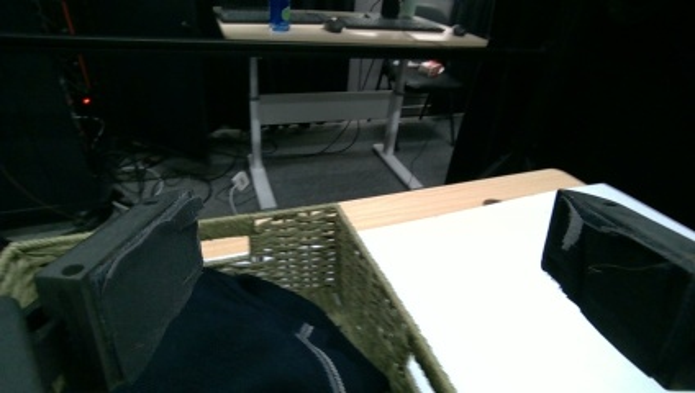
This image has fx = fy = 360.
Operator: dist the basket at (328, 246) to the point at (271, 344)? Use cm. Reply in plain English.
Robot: ~14.1 cm
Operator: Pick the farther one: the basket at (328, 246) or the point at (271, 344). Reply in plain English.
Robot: Looks like the basket.
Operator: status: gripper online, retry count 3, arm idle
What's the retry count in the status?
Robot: 3
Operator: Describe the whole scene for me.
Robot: A woven basket with dark navy fabric inside sits on a light wooden table beside a white surface, with black gripper fingers on either side of the view. Behind it is another desk with metal legs, with a keyboard, mice and a blue can on top. The room is dim and there are cables across the floor.
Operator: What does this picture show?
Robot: A wrist or gripper camera view of a woven basket holding dark navy fabric, next to a white surface on a wooden table.
